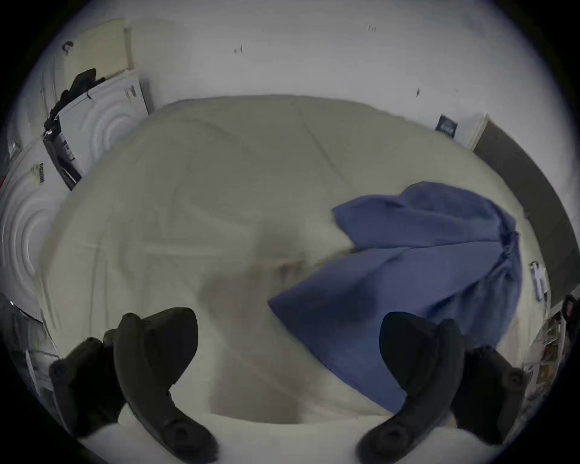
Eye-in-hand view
Prompt: Looking at this photo, is the spot at (201,115) farther from the camera than the spot at (259,102)? Yes or no?
Response: no

Prompt: Looking at this photo, is the spot at (404,124) farther from the camera than the spot at (297,153)? Yes or no?
Response: yes

Prompt: Looking at this photo, is the spot at (185,149) farther from the camera than the spot at (407,239)? Yes or no?
Response: yes

Prompt: Depth estimate for the spot at (307,304), please.
Response: 5.5 in

Prompt: distance the spot at (404,124) and the spot at (407,239)
Response: 28.0 in

Prompt: Using depth, how far is the spot at (201,115) from the spot at (297,153)?
Response: 16.8 in

